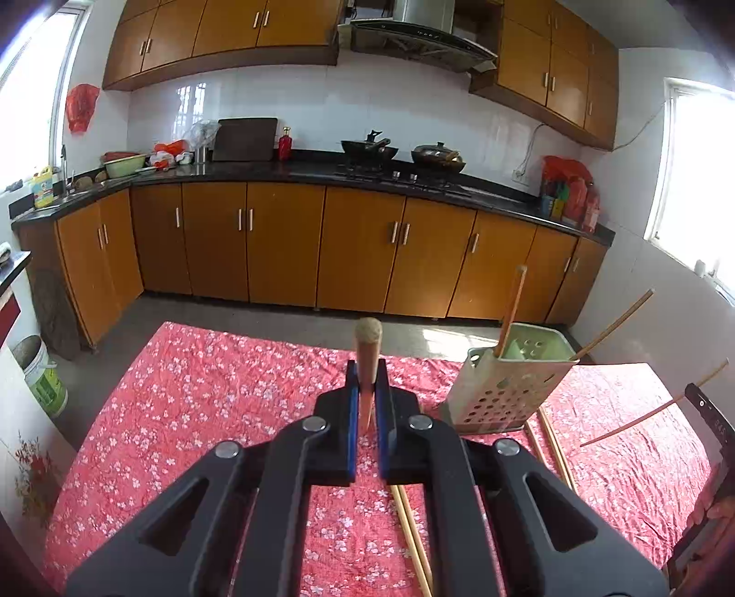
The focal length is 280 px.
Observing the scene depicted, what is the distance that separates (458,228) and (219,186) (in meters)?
1.209

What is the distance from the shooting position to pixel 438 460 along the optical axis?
2.44 inches

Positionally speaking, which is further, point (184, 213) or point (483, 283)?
point (483, 283)

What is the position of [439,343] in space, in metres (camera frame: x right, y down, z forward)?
(0.409, 0.242, 1.526)

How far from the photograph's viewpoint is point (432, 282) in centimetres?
151.9

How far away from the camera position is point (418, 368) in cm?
42.7

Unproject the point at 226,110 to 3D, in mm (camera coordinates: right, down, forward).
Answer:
(-927, -1257, 1392)

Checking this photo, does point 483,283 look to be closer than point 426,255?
No

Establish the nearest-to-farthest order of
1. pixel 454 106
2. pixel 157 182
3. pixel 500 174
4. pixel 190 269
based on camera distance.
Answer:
pixel 157 182 → pixel 190 269 → pixel 454 106 → pixel 500 174

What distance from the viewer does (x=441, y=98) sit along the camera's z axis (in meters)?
1.460

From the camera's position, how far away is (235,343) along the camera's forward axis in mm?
404

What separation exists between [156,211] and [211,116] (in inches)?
31.41

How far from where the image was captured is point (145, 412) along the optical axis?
10.13 inches

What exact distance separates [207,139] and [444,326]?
1943 mm

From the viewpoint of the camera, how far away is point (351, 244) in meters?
1.374

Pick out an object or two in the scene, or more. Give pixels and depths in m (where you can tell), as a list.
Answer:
- pale green perforated utensil holder (503, 383): 0.270 m
- red flowered tablecloth (183, 404): 0.289 m
- wooden chopstick (367, 353)

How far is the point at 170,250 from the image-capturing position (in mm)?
1293

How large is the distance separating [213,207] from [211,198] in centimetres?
5.2
